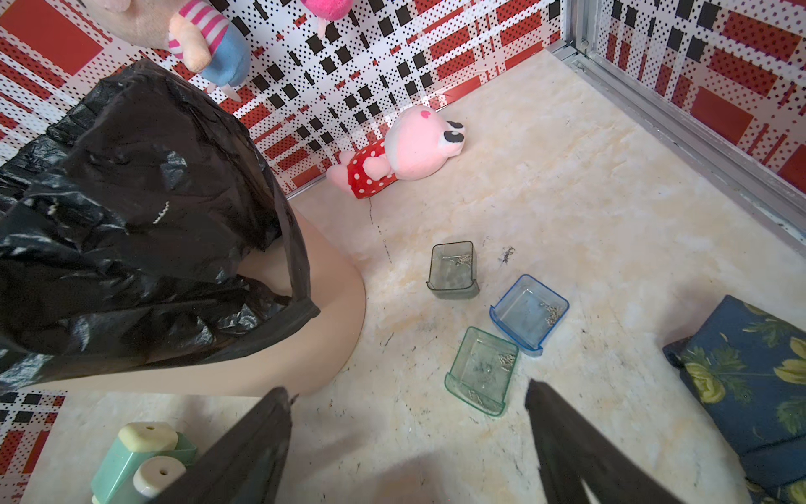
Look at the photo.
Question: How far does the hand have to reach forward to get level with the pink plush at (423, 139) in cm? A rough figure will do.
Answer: 34 cm

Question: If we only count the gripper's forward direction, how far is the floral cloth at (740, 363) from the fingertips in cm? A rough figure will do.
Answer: 7 cm

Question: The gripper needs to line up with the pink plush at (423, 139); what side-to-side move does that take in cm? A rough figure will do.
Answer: Right 2 cm

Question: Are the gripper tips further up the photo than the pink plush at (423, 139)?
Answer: No

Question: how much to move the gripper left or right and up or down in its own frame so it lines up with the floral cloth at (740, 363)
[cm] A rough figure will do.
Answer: Right 22 cm, down 6 cm

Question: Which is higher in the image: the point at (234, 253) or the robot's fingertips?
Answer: The point at (234, 253)

